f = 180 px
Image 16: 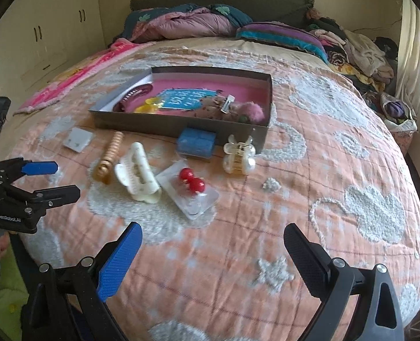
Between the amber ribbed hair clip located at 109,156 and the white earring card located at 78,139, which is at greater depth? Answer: white earring card
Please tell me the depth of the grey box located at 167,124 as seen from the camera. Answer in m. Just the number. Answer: 0.225
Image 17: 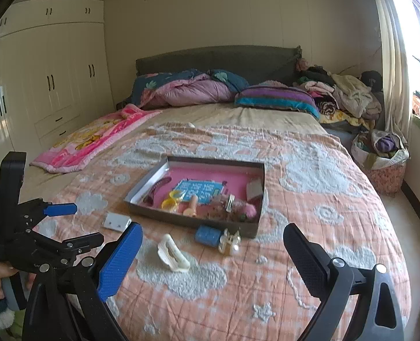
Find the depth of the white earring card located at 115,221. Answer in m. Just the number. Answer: 0.349
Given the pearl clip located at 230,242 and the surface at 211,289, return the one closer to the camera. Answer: surface at 211,289
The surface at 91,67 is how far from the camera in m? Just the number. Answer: 1.941
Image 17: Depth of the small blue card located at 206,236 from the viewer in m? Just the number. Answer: 0.300
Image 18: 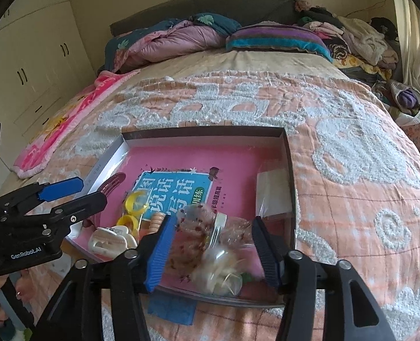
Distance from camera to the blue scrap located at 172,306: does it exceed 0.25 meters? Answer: no
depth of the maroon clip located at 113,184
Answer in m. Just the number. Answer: 0.252
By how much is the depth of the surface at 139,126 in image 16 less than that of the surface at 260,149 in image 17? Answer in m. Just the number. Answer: 0.390
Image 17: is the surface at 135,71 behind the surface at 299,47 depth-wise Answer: yes
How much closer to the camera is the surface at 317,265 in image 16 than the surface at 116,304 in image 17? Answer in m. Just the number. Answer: 0.143
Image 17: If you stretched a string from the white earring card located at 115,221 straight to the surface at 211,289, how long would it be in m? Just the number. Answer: 0.255
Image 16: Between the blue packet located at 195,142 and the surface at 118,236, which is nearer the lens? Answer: surface at 118,236
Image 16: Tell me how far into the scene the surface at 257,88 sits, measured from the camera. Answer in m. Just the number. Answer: 0.349
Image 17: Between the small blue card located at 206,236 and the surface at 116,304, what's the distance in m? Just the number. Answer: 0.214
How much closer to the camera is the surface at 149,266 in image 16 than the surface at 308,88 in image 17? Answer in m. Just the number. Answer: 1.174
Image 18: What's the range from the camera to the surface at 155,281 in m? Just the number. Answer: 0.069
